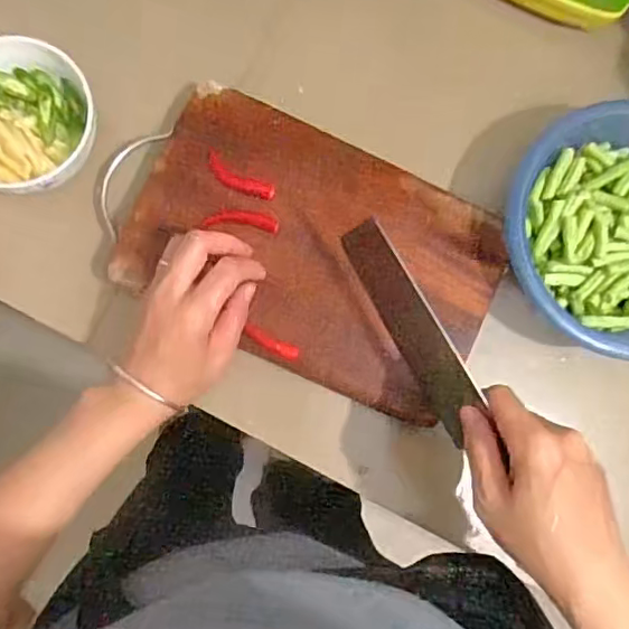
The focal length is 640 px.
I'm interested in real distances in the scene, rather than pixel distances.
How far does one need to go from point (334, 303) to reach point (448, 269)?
95 mm

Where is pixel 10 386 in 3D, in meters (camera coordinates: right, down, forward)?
(-0.580, 0.138, 1.212)

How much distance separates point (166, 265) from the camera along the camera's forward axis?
420 mm

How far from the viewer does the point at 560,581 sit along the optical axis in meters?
0.34

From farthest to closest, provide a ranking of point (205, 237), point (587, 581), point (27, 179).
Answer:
point (27, 179) > point (205, 237) > point (587, 581)

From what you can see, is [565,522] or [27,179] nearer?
[565,522]

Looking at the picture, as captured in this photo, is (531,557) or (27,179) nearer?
(531,557)

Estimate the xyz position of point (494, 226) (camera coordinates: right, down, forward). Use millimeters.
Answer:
(140, -69, 497)

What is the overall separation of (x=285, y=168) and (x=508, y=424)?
253mm

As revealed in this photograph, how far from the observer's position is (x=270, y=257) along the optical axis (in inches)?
18.84

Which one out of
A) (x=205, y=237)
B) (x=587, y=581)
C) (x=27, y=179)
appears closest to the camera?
(x=587, y=581)

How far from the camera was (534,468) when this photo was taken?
1.155ft

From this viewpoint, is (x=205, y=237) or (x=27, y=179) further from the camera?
(x=27, y=179)

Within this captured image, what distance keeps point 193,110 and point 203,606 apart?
1.129 ft

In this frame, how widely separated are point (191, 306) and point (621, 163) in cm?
34.9

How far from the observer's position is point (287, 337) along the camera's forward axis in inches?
18.98

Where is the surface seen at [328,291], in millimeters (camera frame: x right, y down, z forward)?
(11, -17, 482)

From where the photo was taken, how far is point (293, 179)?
0.49 meters

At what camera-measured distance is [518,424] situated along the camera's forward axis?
0.36m

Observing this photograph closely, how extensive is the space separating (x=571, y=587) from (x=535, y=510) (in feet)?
0.14

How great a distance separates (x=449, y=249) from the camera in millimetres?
498

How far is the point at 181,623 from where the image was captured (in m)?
0.29

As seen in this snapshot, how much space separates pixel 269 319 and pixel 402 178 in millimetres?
153
